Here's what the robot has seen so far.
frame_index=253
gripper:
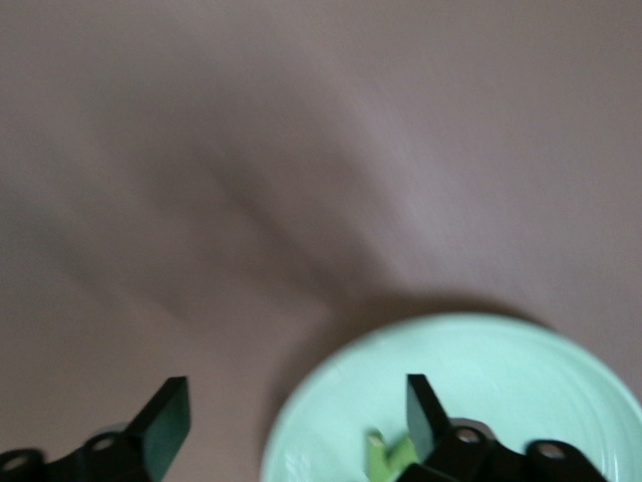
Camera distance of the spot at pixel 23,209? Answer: Roughly 20.7 cm.
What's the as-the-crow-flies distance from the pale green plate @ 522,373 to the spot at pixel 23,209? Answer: Roughly 27.8 cm.
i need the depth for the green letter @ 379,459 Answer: Roughly 21.1 cm.
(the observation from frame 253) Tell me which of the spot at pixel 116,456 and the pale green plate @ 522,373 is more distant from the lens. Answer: The pale green plate @ 522,373.
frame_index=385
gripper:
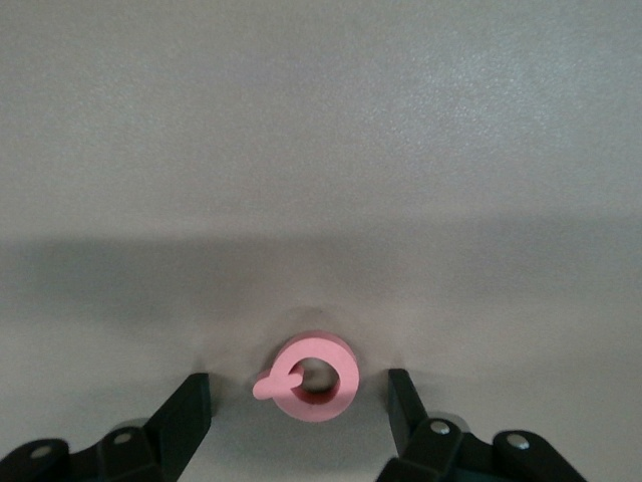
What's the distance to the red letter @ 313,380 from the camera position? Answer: Roughly 14.9 cm.
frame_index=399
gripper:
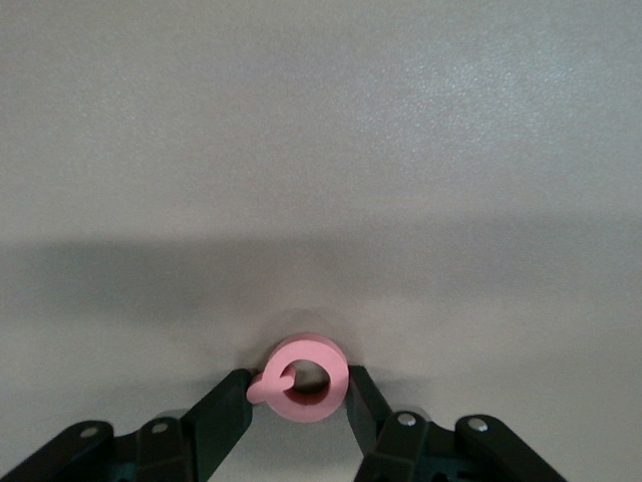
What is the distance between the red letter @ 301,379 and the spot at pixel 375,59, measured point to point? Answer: Roughly 12.2 cm.
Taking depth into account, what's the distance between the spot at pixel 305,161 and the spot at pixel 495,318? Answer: Roughly 9.5 cm.
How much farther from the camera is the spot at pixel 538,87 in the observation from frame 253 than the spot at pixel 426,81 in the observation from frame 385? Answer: 5.0 cm.
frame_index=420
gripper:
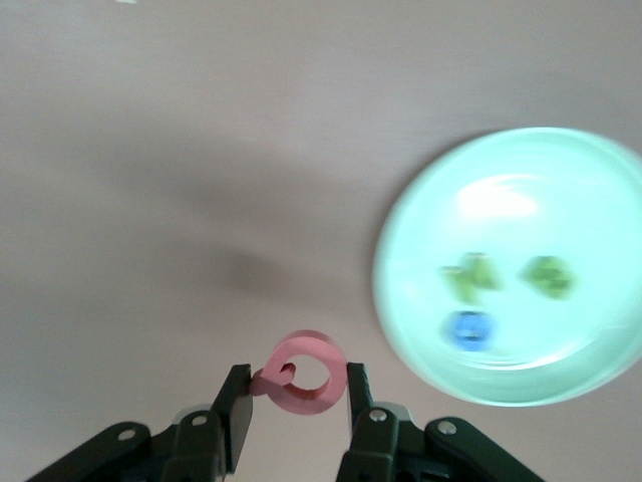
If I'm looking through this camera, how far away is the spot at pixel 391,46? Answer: Roughly 25.9 cm.
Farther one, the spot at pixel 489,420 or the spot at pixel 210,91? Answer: The spot at pixel 489,420.
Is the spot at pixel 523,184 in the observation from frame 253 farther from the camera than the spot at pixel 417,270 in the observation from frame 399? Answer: Yes.
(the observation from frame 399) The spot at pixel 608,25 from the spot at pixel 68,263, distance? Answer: Roughly 21.4 cm.
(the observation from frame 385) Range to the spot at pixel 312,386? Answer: Roughly 15.0 cm.
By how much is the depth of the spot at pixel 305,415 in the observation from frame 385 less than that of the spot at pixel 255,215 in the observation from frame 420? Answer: 14.3 cm.
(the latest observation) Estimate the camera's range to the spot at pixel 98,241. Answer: Roughly 29.4 cm.
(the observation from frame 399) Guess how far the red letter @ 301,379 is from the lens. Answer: Roughly 15.3 cm.
